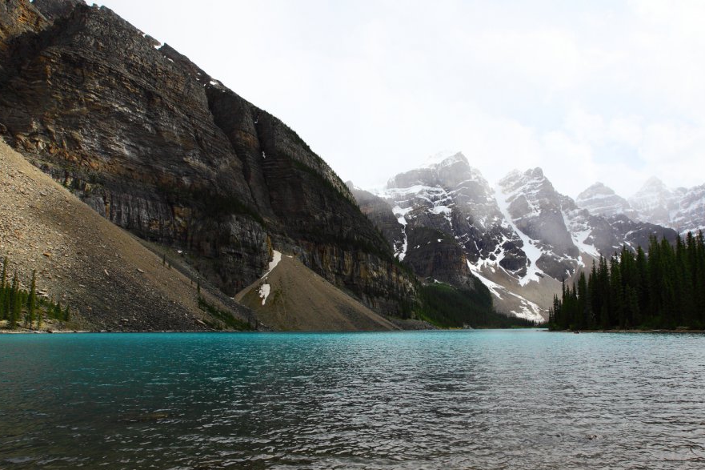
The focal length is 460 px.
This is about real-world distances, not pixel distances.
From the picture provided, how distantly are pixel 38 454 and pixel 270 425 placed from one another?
7455 mm

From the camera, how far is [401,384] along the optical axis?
30.1 metres

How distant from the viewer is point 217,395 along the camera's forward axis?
1030 inches

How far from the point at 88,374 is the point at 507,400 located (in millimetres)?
28577

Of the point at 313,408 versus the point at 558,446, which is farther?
the point at 313,408

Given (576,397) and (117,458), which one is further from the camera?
(576,397)

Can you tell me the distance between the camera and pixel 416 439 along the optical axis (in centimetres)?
1600

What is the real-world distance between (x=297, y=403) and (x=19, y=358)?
33040 mm

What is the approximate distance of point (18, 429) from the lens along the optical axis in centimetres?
1803

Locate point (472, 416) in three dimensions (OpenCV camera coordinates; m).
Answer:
(5.28, 7.94, 19.43)

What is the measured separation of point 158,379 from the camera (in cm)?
3215

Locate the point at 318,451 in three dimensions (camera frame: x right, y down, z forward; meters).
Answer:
(-1.06, 7.10, 15.00)

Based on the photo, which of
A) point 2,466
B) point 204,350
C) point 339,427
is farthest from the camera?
point 204,350

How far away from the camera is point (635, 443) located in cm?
1462

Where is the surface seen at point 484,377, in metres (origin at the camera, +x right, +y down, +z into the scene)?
(9.79, 10.52, 32.78)

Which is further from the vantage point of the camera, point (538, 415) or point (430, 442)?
point (538, 415)

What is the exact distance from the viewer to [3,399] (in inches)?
949

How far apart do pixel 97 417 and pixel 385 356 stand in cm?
3802

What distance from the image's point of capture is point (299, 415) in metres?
20.7

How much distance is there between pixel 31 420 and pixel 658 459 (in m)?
22.9

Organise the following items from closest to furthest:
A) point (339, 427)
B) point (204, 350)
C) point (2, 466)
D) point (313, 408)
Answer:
point (2, 466) → point (339, 427) → point (313, 408) → point (204, 350)

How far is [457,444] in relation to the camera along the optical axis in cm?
1523

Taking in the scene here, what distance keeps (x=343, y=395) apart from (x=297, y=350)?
125ft
